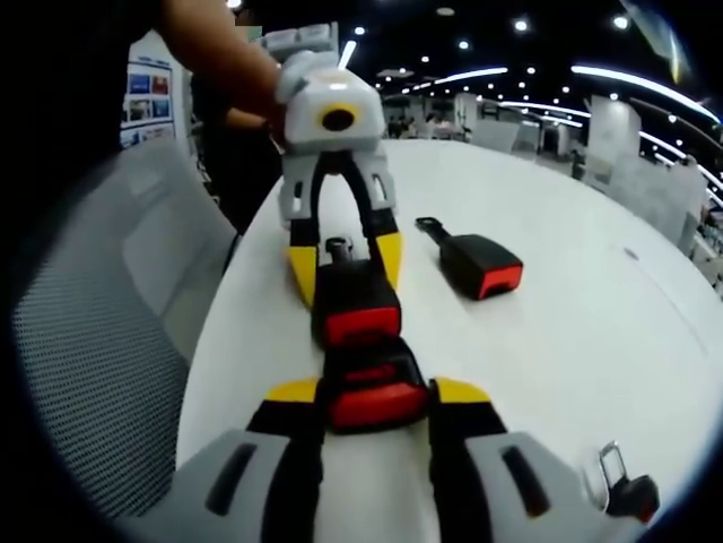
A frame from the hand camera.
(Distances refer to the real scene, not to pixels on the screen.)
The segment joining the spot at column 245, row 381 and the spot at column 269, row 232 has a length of 22 centimetres.
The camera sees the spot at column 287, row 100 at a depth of 13 centimetres.
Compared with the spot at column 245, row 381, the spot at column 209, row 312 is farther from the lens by 5 centimetres.
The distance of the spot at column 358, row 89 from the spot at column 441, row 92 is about 615 centimetres.
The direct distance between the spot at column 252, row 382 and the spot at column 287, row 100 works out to 19 centimetres.
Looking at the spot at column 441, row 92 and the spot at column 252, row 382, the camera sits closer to the spot at column 252, row 382.
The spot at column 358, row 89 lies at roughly 12 centimetres from the camera.
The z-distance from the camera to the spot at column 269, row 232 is 30 centimetres.
